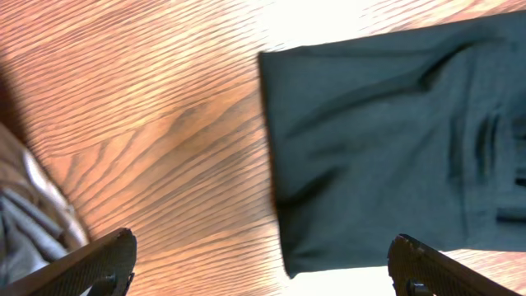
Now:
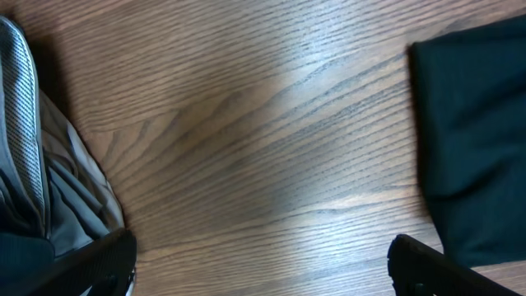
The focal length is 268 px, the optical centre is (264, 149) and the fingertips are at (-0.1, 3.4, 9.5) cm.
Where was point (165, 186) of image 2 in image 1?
[128, 205]
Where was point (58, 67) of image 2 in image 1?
[10, 95]
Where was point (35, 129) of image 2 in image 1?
out of view
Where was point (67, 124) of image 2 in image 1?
[22, 151]
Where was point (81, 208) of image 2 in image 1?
[38, 234]
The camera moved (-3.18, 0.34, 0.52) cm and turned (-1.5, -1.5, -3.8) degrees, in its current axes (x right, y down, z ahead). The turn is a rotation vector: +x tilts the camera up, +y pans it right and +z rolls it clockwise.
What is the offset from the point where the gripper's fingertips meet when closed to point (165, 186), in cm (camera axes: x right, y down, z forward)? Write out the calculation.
Match in image 1: (128, 205)
Lens distortion: small
Corrected for the turn = (128, 205) rotated by (1.5, 1.5, 3.8) degrees = (134, 188)
Disparity in x = 134 − 165 = -31 px
Pixels from centre = 134 − 264 = -130 px
Depth = (focal length × move right − pixels from centre × move ahead) / disparity = (268 × (-3.18) − (-130) × 0.52) / (-31) = (-852.24 − (-67.6)) / (-31) = -784.64 / (-31) = 25.3 cm
Right of the camera = (x − centre x) × depth / focal length = (165 − 264) × 25.3 / 268 = -9.3 cm
Down from the camera = (y − centre y) × depth / focal length = (186 − 149) × 25.3 / 268 = 3.5 cm
From the fingertips = (right, down, depth) − fingertips = (-9.3, 3.5, 25.3) − (-0.1, 3.4, 9.5) = (-9.2, 0.1, 15.8) cm
Would closing now pinch that exact spot? no
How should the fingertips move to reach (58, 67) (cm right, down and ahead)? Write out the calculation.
Match in image 1: (10, 95)
Lens distortion: small
Corrected for the turn = (10, 95) rotated by (1.5, 1.5, 3.8) degrees = (26, 73)
Disparity in x = 26 − 58 = -32 px
Pixels from centre = 26 − 264 = -238 px
Depth = (focal length × move right − pixels from centre × move ahead) / disparity = (268 × (-3.18) − (-238) × 0.52) / (-32) = (-852.24 − (-123.76)) / (-32) = -728.48 / (-32) = 22.8 cm
Right of the camera ≈ -17.7 cm
Down from the camera ≈ -7.1 cm
From the fingertips = (right, down, depth) − fingertips = (-17.7, -7.1, 22.8) − (-0.1, 3.4, 9.5) = (-17.6, -10.5, 13.3) cm
Would closing now pinch that exact spot? no
